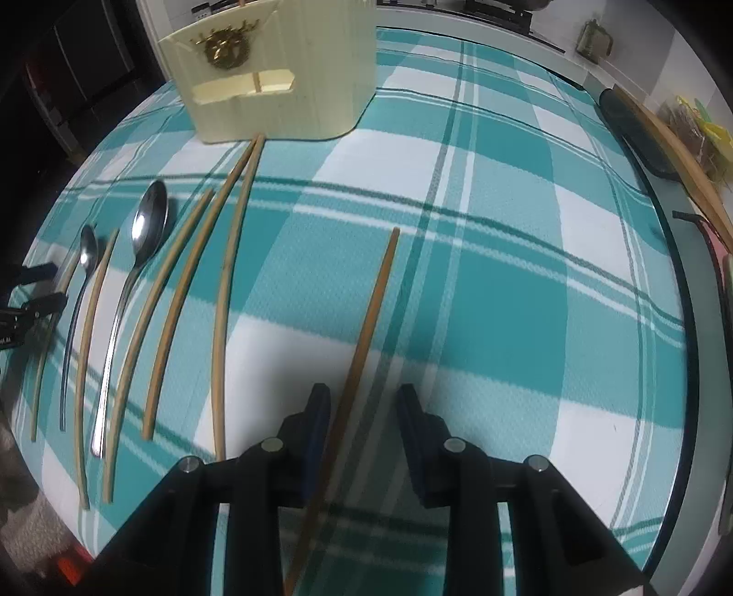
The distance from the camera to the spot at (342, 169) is 17.3 cm.
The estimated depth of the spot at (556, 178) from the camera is 17.3 cm.
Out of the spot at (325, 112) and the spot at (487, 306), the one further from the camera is the spot at (325, 112).
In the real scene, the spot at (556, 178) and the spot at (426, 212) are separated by 13.6 cm, point to point.
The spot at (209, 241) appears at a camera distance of 15.6 cm.
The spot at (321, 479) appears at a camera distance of 11.1 cm.
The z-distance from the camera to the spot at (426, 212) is 15.9 cm.
